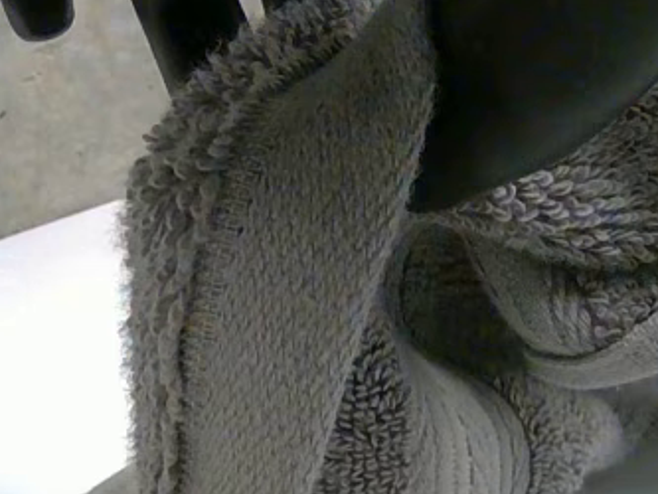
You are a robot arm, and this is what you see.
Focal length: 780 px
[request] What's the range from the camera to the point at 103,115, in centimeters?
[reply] 67.0 cm
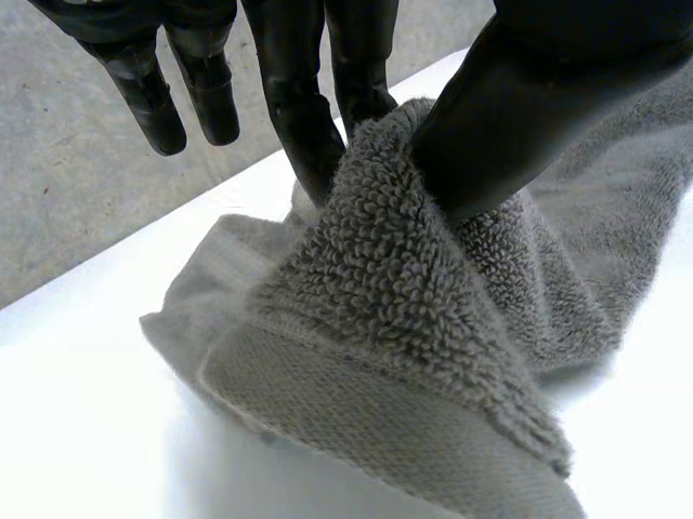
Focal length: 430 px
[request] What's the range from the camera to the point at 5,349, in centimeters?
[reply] 40.8 cm
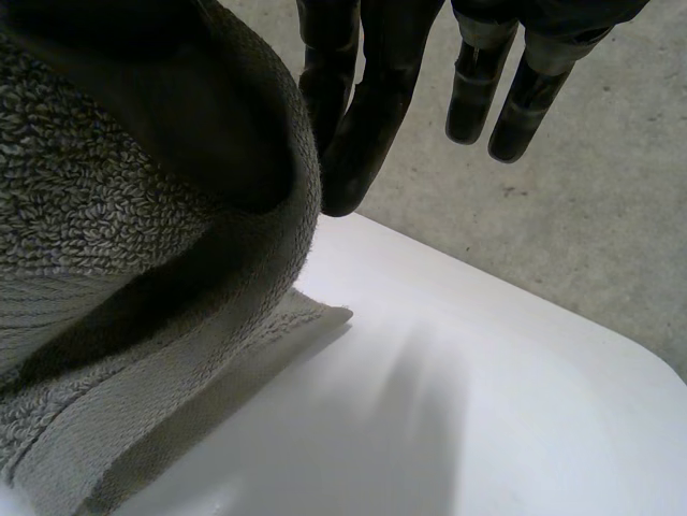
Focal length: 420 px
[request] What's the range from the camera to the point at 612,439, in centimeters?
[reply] 27.6 cm
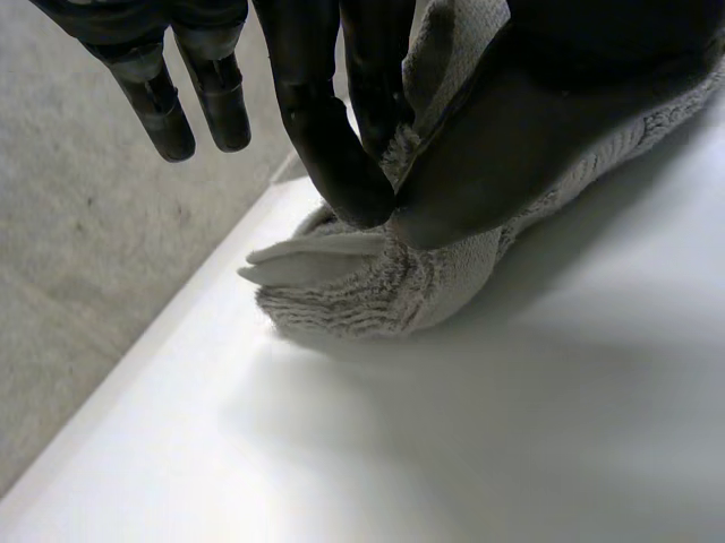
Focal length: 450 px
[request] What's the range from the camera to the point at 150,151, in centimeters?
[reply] 66.1 cm
